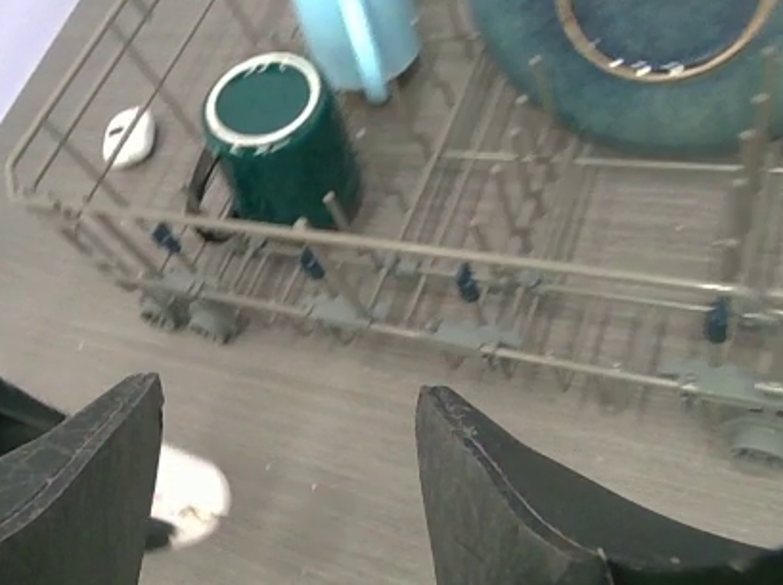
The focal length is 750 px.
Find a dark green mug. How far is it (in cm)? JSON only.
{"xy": [272, 121], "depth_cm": 43.1}
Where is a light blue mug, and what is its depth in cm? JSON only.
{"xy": [355, 6], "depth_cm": 46.5}
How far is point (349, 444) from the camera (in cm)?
44.5
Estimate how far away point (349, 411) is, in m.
0.456
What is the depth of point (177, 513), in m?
0.296
